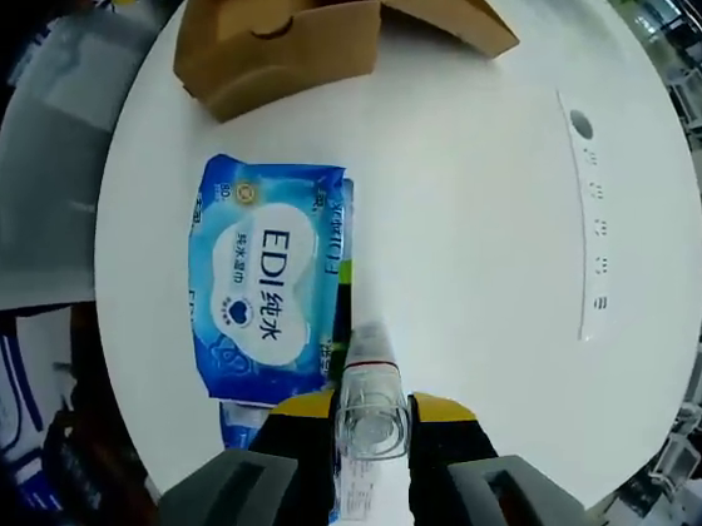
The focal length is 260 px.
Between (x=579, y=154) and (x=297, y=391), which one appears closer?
(x=297, y=391)

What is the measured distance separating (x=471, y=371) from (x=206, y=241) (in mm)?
238

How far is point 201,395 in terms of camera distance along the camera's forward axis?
0.207 meters

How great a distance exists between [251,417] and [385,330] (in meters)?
0.125

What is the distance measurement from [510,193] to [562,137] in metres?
0.116

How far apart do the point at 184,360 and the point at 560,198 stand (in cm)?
40.1

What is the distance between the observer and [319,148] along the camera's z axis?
0.204 m

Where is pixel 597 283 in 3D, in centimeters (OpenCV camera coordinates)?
(26.6, 2.1, 19.4)

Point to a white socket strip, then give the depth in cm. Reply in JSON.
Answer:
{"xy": [591, 217], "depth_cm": 19.5}

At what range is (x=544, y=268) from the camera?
0.197m

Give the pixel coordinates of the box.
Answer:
[290,23]

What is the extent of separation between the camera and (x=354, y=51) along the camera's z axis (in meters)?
0.166

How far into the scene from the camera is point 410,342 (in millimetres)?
202

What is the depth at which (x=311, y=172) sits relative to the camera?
0.165 meters

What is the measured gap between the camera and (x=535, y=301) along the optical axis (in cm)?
19.8

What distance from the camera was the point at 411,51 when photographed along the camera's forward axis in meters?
0.202

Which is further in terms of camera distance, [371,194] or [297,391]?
[371,194]

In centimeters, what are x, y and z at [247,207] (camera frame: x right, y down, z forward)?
(-7.1, -3.8, 16.8)

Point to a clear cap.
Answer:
(369, 392)
